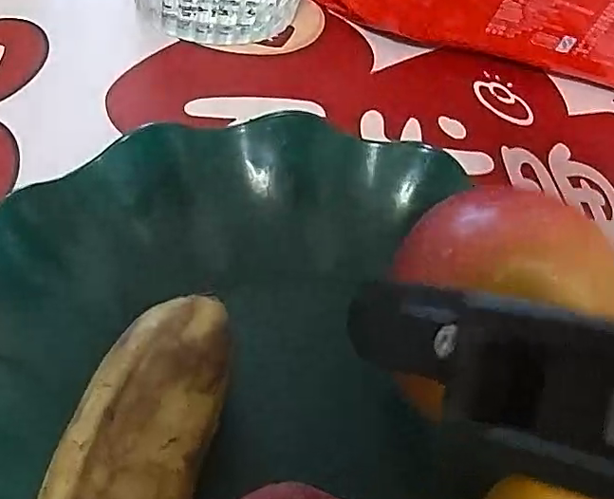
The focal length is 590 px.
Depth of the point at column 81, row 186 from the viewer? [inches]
6.2 in
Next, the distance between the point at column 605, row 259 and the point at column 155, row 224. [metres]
0.118 m
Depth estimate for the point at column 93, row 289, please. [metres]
0.149 m
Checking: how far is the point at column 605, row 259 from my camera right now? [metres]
0.122 m
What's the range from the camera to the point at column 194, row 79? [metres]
0.230 m
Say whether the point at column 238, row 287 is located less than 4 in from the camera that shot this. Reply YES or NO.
NO
